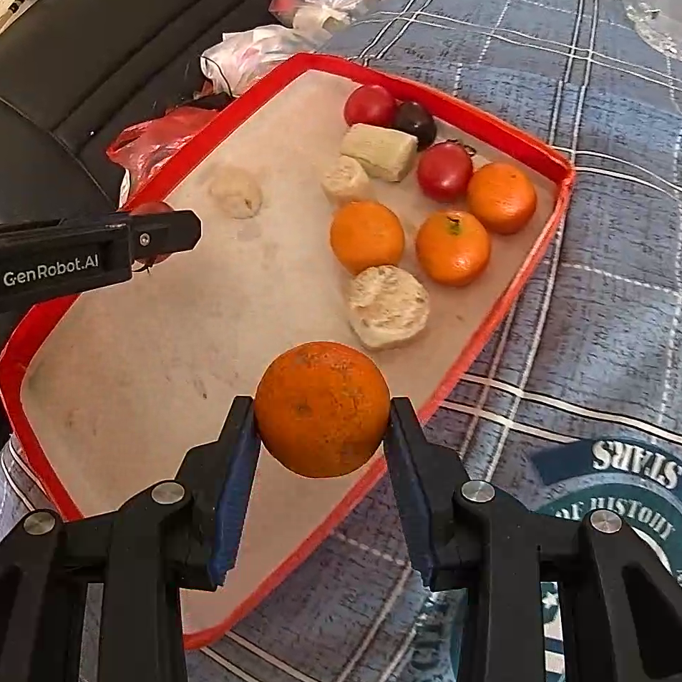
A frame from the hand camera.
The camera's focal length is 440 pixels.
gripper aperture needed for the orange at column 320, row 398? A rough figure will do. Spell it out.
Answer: three centimetres
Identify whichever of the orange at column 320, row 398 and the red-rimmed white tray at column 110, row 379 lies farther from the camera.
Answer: the red-rimmed white tray
